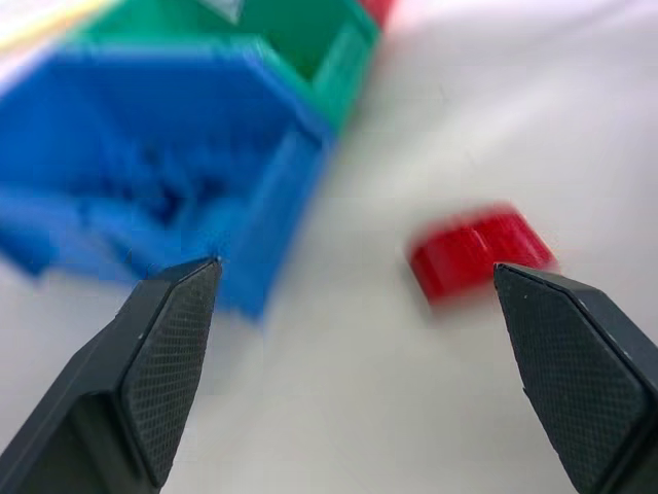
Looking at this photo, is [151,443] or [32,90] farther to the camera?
[32,90]

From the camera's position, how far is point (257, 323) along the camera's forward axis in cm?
18.9

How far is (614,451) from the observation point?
61mm

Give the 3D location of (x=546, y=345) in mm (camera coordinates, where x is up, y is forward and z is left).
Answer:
(-19, 78, -42)

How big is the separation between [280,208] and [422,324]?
84 millimetres

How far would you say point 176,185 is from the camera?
0.248 metres

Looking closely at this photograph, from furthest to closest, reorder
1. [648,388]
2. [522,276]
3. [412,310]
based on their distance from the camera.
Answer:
1. [412,310]
2. [522,276]
3. [648,388]

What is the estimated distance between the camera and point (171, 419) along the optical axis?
0.070m

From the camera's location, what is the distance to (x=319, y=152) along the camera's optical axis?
0.751 ft

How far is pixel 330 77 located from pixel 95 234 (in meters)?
0.160

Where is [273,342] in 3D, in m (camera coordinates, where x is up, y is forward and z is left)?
(-0.042, 0.181, 0.024)

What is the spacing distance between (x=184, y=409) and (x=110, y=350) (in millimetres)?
23

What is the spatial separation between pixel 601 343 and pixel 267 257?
13.9 cm

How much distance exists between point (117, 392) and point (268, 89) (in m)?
0.189

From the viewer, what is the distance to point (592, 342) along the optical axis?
0.065m

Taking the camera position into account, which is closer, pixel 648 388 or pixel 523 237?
pixel 648 388

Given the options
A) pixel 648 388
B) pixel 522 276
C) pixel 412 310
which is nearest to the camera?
pixel 648 388

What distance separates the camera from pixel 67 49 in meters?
0.225

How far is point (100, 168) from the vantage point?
0.797 ft

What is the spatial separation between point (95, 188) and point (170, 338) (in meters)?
0.209

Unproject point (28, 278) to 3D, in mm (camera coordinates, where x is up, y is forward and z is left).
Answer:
(-18, 232, 174)

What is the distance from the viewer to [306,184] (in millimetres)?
216
